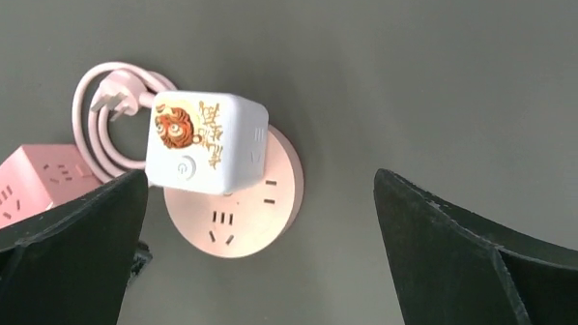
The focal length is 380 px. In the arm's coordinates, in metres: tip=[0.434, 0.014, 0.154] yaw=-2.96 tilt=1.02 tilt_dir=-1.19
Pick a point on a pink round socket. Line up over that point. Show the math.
Pink round socket: pixel (234, 224)
Where the gripper would land: (320, 174)
Offset right in the picture ≈ -0.056 m
Offset up in the picture ≈ -0.035 m
Picture right, in the arm's axes = (cos(yaw), sin(yaw)) = (cos(-2.96), sin(-2.96)) = (-0.984, -0.181)
Picture up, in the arm's axes = (-sin(yaw), cos(yaw)) = (0.181, -0.984)
Move = offset right * picture right + offset up * picture up = -0.056 * (-0.984, -0.181) + (-0.035) * (0.181, -0.984) = (0.049, 0.045) m
Target = tip + move = (0.434, 0.014) + (0.049, 0.045) = (0.483, 0.059) m
Length of the move = sqrt(0.049^2 + 0.045^2) = 0.067 m
Already lined up (within 0.02 m)? 0.067 >= 0.02, so no
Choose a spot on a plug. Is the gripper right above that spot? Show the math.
Plug: pixel (122, 91)
Where the gripper would land: (320, 174)
Offset right in the picture ≈ -0.152 m
Offset up in the picture ≈ 0.064 m
Picture right, in the arm's axes = (cos(yaw), sin(yaw)) = (cos(-2.96), sin(-2.96)) = (-0.984, -0.181)
Picture up, in the arm's axes = (-sin(yaw), cos(yaw)) = (0.181, -0.984)
Move = offset right * picture right + offset up * picture up = -0.152 * (-0.984, -0.181) + 0.064 * (0.181, -0.984) = (0.161, -0.035) m
Target = tip + move = (0.434, 0.014) + (0.161, -0.035) = (0.595, -0.021) m
Length of the move = sqrt(0.161^2 + (-0.035)^2) = 0.165 m
Lined up (within 0.02 m)? 0.165 >= 0.02, so no
